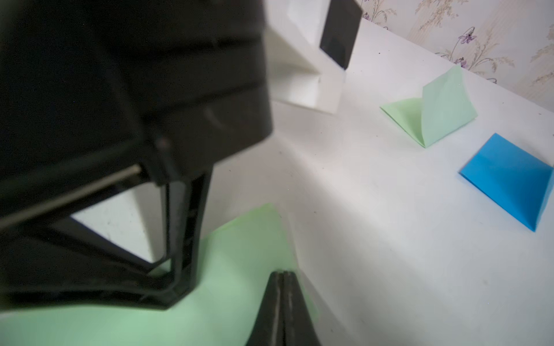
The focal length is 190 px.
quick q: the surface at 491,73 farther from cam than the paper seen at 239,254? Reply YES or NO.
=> YES
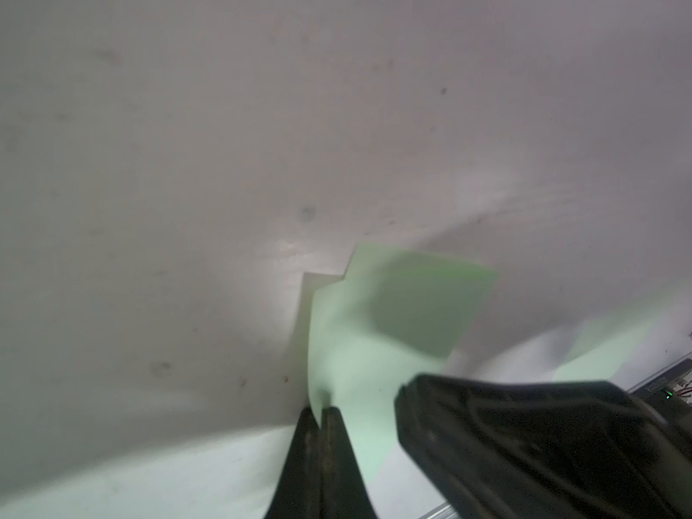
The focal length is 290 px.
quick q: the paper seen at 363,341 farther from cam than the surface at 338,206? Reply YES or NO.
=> YES
